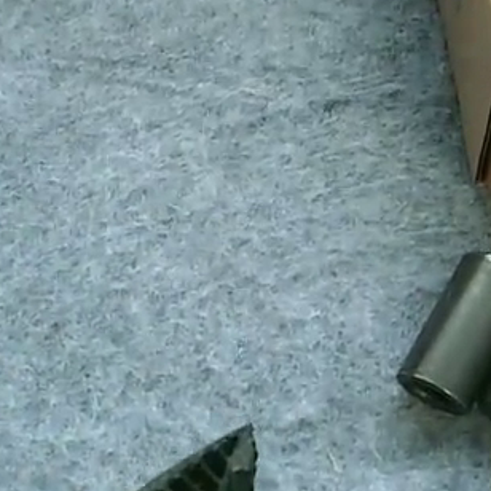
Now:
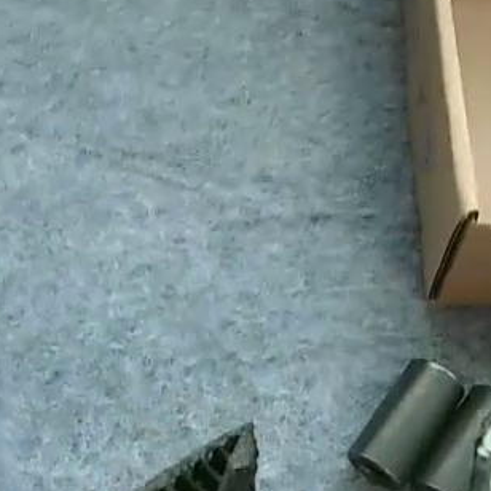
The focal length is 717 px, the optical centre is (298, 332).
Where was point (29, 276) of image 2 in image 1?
[14, 221]
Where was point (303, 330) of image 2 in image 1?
[330, 239]
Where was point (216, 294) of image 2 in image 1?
[224, 211]
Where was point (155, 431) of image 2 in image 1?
[172, 376]
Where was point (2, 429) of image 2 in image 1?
[4, 395]
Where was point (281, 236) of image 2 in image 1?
[292, 133]
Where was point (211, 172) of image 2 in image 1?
[203, 71]
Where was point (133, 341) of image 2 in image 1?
[136, 278]
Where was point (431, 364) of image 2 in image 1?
[488, 257]
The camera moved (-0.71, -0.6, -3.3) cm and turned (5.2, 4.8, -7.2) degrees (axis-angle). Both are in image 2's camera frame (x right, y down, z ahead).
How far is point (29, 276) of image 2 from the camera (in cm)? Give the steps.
Match in image 1: (14, 221)
Lens distortion: small
Without the rotation = (14, 221) rotated by (-5.2, -4.8, 7.2) degrees = (-41, 245)
Shift in x = -41 - 29 = -70 px
Pixels from centre = -41 - 298 = -339 px
Depth = (focal length × move right - pixels from centre × move ahead) / shift = (717 × (-0.71) - (-339) × (-3.3)) / (-70) = (-509.07 - 1118.7) / (-70) = -1627.77 / (-70) = 23.3 cm
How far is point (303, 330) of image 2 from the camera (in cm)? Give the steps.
Match in image 1: (330, 239)
Lens distortion: small
Without the rotation = (330, 239) rotated by (-5.2, -4.8, 7.2) degrees = (277, 305)
Shift in x = 277 - 303 = -26 px
Pixels from centre = 277 - 298 = -21 px
Depth = (focal length × move right - pixels from centre × move ahead) / shift = (717 × (-0.71) - (-21) × (-3.3)) / (-26) = (-509.07 - 69.3) / (-26) = -578.37 / (-26) = 22.2 cm
